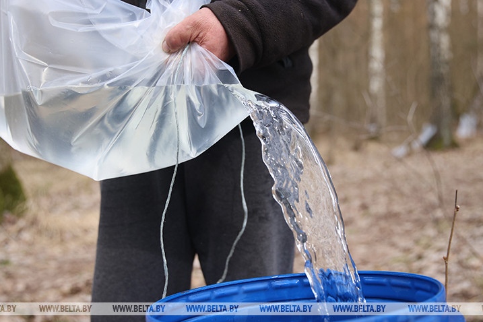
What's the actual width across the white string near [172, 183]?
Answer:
3 mm
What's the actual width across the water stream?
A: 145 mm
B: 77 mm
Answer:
B
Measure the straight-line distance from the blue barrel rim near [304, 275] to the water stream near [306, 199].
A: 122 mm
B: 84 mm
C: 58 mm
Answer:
A
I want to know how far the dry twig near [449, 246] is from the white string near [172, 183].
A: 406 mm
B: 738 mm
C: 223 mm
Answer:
A
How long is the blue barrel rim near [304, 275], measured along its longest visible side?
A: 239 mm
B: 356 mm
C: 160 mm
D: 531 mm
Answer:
B
